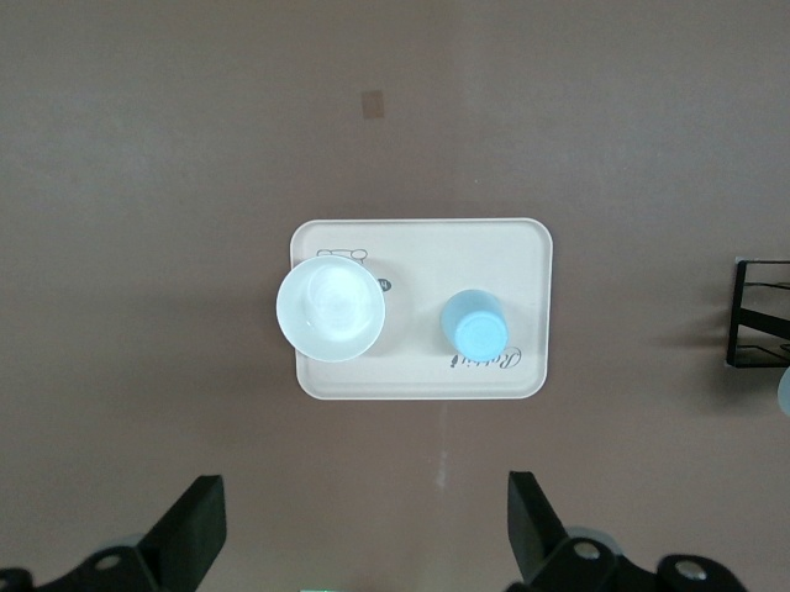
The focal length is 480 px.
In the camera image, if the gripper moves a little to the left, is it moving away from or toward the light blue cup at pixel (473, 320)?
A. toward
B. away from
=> B
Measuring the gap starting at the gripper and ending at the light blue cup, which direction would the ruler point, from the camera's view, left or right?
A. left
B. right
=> B
